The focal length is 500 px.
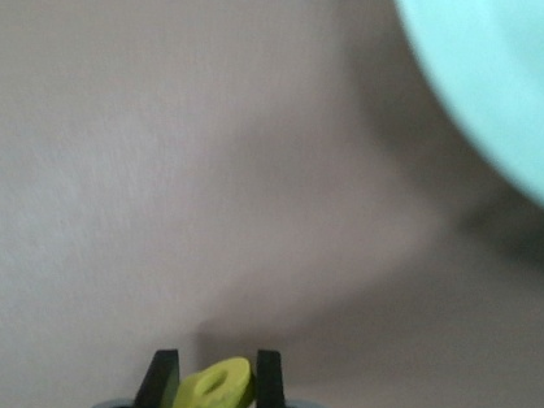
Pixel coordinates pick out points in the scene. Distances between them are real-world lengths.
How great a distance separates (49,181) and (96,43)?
0.161 feet

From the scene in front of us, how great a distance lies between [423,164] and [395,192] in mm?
13

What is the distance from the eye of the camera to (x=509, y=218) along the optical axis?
162mm

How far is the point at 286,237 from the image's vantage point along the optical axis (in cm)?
16.7

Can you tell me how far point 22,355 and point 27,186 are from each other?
61 millimetres

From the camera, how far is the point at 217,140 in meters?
0.164

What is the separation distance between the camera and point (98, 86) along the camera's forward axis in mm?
164

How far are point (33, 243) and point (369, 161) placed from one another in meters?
0.118

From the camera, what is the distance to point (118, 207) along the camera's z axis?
169mm

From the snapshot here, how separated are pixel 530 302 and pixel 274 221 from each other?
8.7 cm

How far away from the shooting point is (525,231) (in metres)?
0.162

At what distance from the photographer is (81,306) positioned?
173mm

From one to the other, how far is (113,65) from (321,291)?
102 mm

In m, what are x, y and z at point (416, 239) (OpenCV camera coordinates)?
(0.046, 0.012, 0.164)

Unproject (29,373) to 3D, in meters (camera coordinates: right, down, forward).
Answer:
(-0.088, 0.061, 0.177)

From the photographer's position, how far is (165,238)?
0.169 m

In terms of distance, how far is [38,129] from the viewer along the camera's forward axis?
16.7 cm

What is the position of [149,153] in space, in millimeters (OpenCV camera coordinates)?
(-41, -17, 166)
